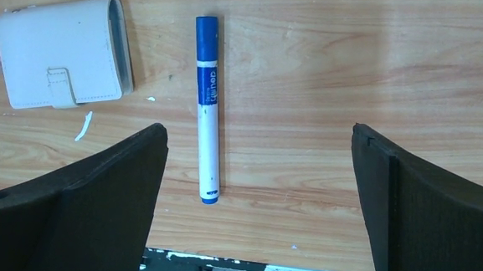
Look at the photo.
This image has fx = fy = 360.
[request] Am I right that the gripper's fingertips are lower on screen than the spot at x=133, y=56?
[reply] Yes.
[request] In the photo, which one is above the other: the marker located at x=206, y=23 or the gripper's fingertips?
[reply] The marker located at x=206, y=23 appears above the gripper's fingertips in the photo.
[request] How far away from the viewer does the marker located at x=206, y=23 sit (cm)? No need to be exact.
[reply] The camera's distance to the marker located at x=206, y=23 comes out to 25 centimeters.
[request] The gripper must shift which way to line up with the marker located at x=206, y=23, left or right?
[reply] Relative to the gripper, the marker located at x=206, y=23 is on the left.
